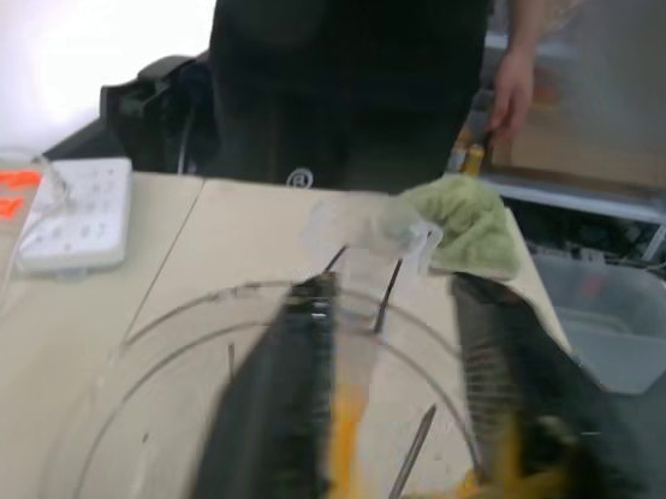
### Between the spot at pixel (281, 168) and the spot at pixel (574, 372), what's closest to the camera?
the spot at pixel (574, 372)

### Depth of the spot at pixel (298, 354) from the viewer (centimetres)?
approx. 6.7 cm

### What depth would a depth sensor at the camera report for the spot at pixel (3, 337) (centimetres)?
approx. 35.8 cm

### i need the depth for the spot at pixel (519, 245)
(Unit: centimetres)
approx. 51.2 cm

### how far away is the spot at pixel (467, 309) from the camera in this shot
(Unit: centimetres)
approx. 8.7 cm

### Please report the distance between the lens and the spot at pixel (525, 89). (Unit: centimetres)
approx. 61.4 cm

